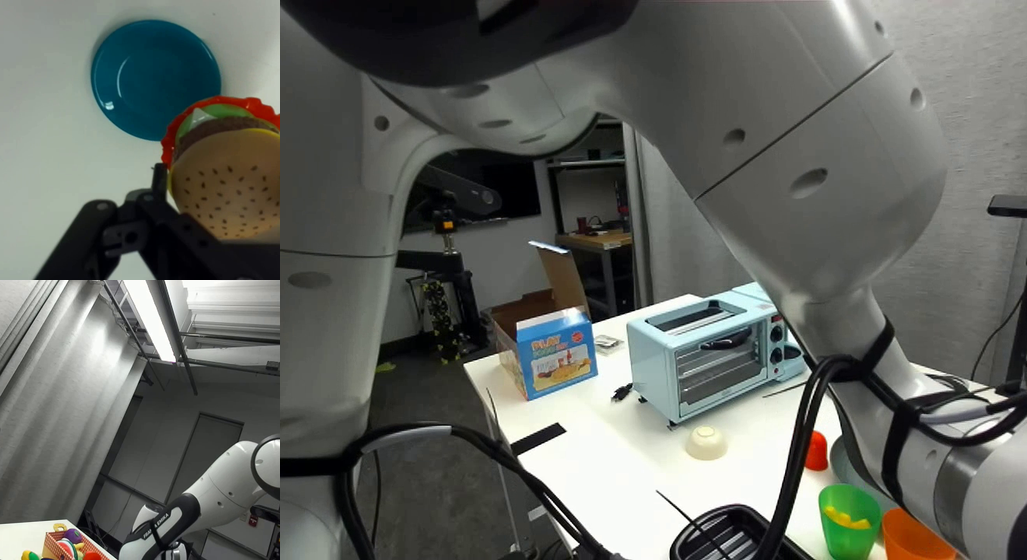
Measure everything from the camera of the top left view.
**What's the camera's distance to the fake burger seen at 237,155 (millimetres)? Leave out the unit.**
124

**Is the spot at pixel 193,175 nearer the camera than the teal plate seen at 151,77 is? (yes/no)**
yes

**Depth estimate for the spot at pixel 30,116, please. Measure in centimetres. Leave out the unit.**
27

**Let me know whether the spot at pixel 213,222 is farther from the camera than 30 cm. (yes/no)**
no

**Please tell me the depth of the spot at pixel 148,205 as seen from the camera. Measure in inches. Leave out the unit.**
5

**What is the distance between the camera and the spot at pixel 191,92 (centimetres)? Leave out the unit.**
22

